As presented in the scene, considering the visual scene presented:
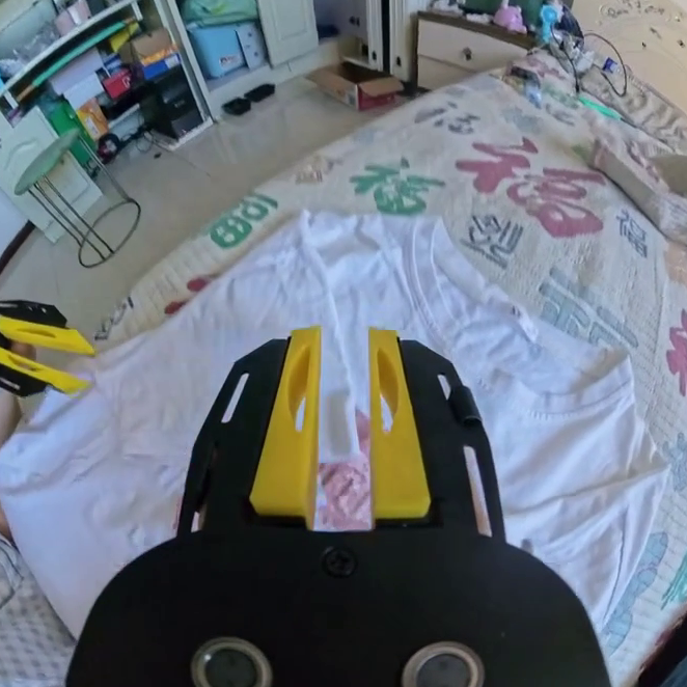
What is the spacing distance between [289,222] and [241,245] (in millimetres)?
57

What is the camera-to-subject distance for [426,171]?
31.9 centimetres

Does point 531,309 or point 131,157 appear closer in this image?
point 531,309

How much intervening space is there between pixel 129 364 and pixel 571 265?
0.466m

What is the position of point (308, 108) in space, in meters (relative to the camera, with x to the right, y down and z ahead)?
(-0.183, -1.225, 1.224)

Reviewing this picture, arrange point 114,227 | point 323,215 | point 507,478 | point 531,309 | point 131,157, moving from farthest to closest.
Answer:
point 131,157
point 114,227
point 323,215
point 531,309
point 507,478

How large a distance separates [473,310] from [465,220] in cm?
11.1

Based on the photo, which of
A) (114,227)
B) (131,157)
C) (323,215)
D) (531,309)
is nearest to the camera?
(531,309)

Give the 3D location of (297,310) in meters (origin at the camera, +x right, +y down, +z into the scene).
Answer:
(-0.041, -0.029, 0.252)

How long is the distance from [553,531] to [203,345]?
0.333 m

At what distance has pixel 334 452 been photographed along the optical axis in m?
0.204

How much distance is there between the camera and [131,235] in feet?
3.240

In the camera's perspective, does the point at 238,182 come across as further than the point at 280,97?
No

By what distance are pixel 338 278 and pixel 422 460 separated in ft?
0.698

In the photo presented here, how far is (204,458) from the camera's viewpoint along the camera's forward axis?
0.068 meters

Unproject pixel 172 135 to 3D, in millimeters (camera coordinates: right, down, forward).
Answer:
(-946, -1140, 1198)

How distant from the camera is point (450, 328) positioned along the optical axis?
22.9 centimetres

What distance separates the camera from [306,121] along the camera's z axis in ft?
3.838

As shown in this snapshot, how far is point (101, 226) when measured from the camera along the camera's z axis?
1.043 meters

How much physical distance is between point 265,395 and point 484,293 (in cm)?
22.1

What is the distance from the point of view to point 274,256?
277 millimetres

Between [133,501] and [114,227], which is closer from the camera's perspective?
[133,501]

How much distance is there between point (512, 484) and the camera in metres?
0.180
